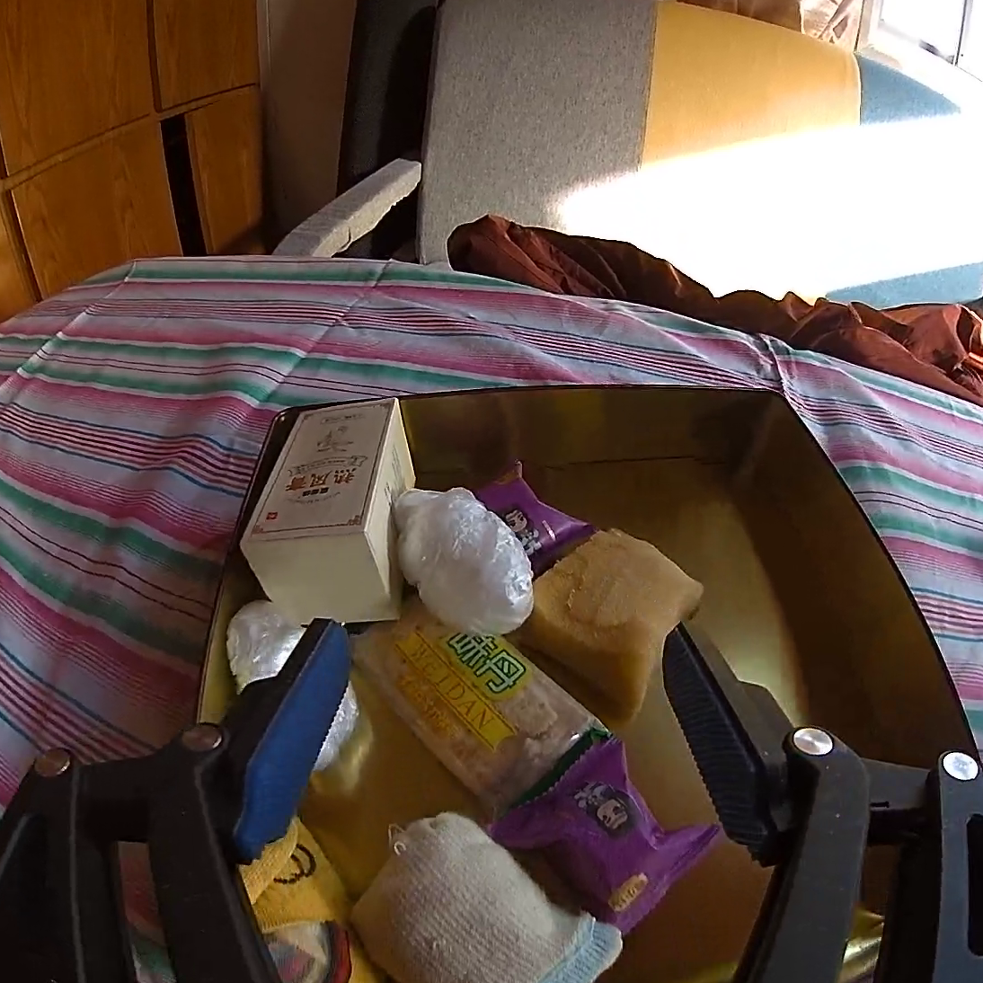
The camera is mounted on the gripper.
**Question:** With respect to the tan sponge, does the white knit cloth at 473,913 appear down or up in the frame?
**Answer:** Down.

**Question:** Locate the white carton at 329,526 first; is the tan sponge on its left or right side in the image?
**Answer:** Right.

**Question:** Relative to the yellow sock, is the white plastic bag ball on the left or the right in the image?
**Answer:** Right.

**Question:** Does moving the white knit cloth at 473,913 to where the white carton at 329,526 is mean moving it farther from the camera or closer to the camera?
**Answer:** Farther.

